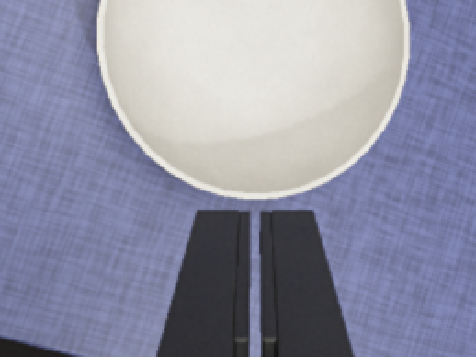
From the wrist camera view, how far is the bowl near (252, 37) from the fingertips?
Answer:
approx. 292 mm
